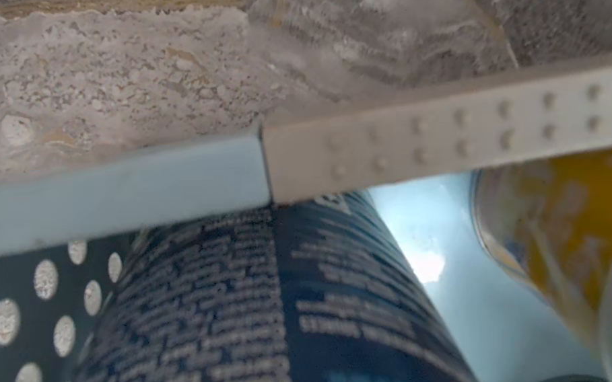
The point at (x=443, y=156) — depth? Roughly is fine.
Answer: about 7 cm
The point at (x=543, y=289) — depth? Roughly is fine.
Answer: about 12 cm
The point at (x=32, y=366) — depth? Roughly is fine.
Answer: about 10 cm
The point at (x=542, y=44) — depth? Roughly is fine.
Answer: about 15 cm
